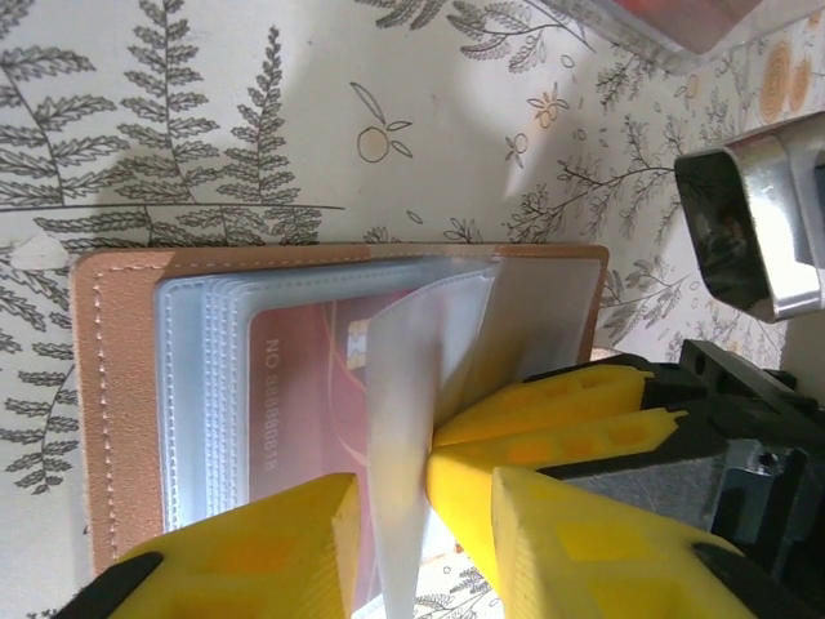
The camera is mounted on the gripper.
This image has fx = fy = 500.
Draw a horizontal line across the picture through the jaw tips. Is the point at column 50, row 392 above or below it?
above
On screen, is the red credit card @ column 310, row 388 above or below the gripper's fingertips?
above
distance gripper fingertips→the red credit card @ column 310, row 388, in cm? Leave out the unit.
3.3
